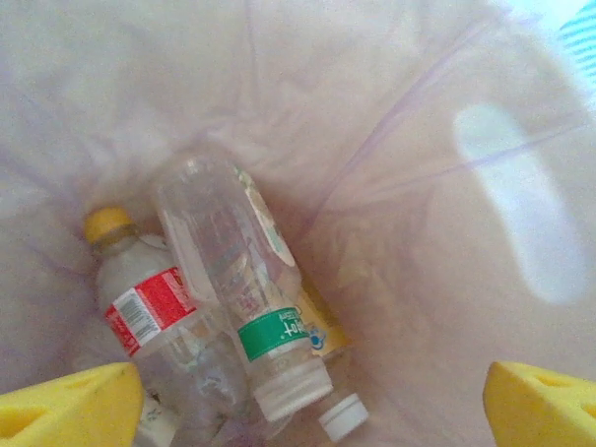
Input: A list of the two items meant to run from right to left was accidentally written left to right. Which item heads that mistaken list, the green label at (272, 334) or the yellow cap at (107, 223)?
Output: The yellow cap
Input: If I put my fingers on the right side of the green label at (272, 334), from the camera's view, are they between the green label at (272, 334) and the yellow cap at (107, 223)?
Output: No
